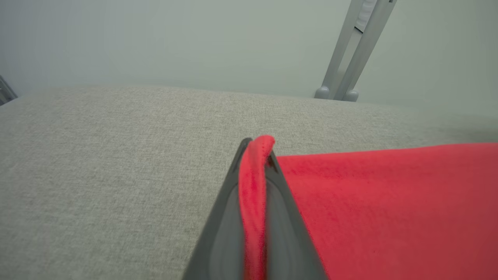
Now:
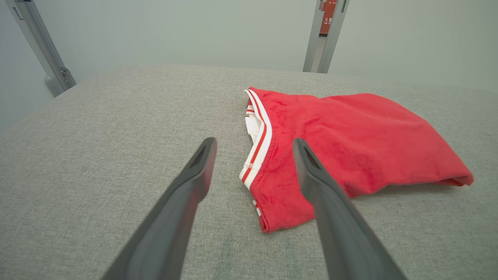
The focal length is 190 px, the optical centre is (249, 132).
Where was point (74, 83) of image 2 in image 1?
[12, 94]
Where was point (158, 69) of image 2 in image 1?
[91, 111]
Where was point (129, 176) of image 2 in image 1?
out of view
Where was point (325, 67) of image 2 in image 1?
[356, 78]
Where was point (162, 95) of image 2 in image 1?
[66, 223]
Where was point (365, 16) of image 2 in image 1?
[423, 12]
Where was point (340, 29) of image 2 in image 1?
[385, 29]
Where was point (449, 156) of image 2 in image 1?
out of view
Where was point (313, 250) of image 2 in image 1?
out of view
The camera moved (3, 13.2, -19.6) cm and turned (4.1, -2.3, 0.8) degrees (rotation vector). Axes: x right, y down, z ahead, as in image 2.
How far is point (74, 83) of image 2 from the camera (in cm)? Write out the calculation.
Same point in image 1: (12, 94)
Lens distortion: too large to triangulate
Depth ≈ 77.0 cm
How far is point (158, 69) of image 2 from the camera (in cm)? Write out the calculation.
Same point in image 1: (91, 111)
Lens distortion: too large to triangulate
Depth ≈ 41.4 cm
